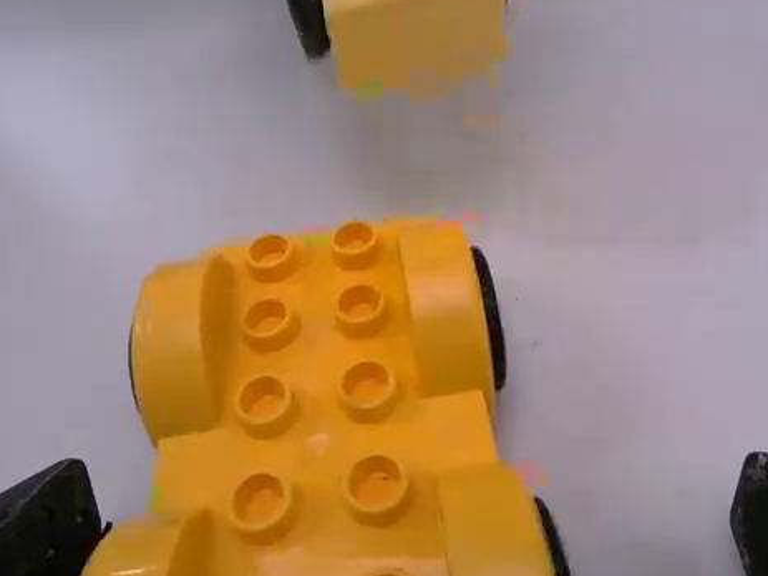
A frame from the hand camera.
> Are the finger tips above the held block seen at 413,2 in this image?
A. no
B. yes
A.
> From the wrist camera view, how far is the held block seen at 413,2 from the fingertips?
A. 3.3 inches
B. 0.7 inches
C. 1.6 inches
A.
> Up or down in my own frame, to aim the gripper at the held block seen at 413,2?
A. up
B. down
A.
